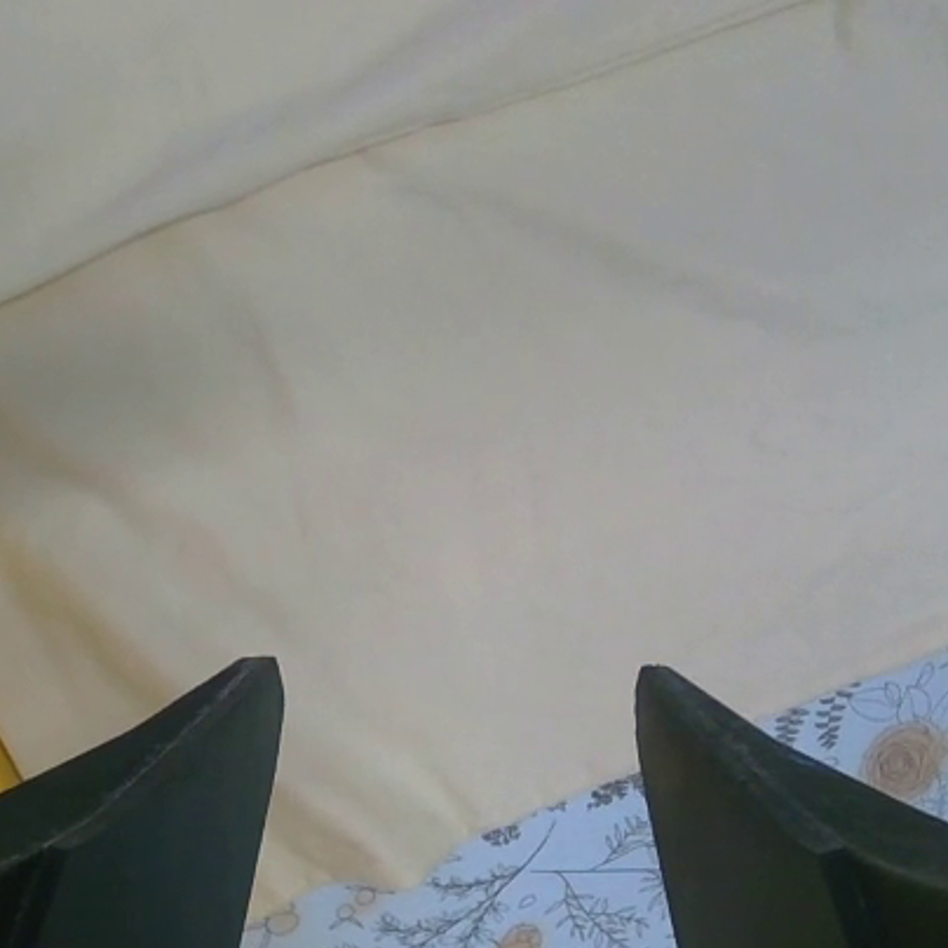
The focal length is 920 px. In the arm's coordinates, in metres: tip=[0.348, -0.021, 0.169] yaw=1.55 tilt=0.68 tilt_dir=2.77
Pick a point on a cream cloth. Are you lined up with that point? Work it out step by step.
Cream cloth: pixel (766, 362)
Spot straight below the gripper: (334, 515)
Offset right in the image ≈ 0.146 m
Offset up in the image ≈ 0.047 m
Image right, in the arm's axes = (cos(yaw), sin(yaw)) = (cos(1.55), sin(1.55)) = (0.021, 1.000)
Image up, in the arm's axes = (-sin(yaw), cos(yaw)) = (-1.000, 0.021)
Move = offset right · image right + offset up · image up = 0.146 · (0.021, 1.000) + 0.047 · (-1.000, 0.021) = (-0.044, 0.147) m
Target = tip + move = (0.348, -0.021) + (-0.044, 0.147) = (0.304, 0.126) m
Length of the move = √((-0.044)² + 0.147²) = 0.153 m
Lined up (within 0.02 m)? 0.153 ≥ 0.02, so no
